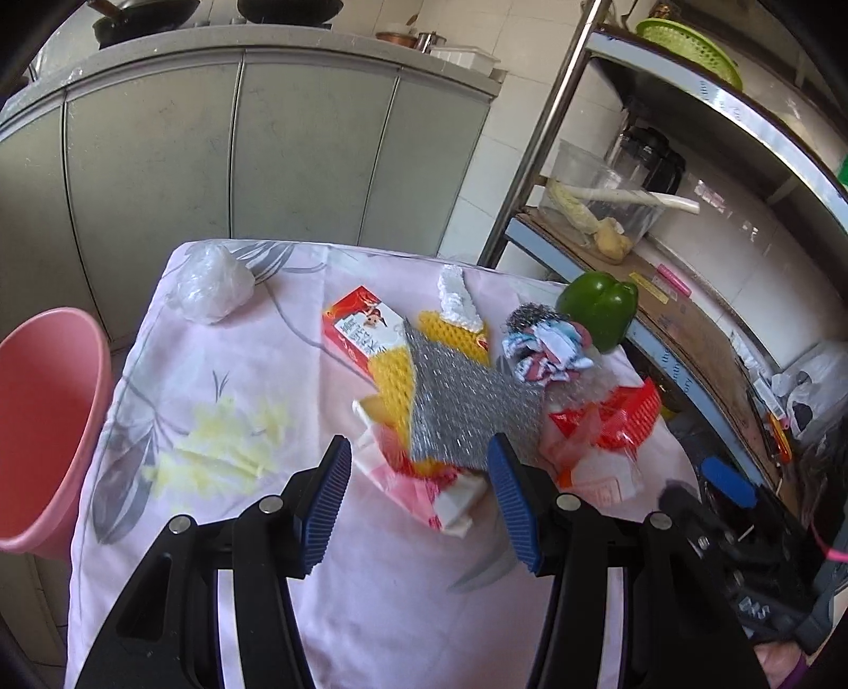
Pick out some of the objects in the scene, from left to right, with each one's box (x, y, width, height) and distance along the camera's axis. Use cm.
- white plastic bag: [168, 241, 86, 83], 19.4 cm
- red and white box: [322, 286, 84, 91], 22.6 cm
- pink plastic package: [352, 423, 136, 114], 14.4 cm
- yellow mesh cloth: [368, 312, 121, 164], 18.6 cm
- crumpled blue patterned cloth: [502, 320, 92, 66], 21.3 cm
- clear plastic container: [539, 140, 124, 124], 48.8 cm
- red plastic package: [550, 378, 111, 72], 20.9 cm
- green bell pepper: [556, 271, 83, 82], 30.1 cm

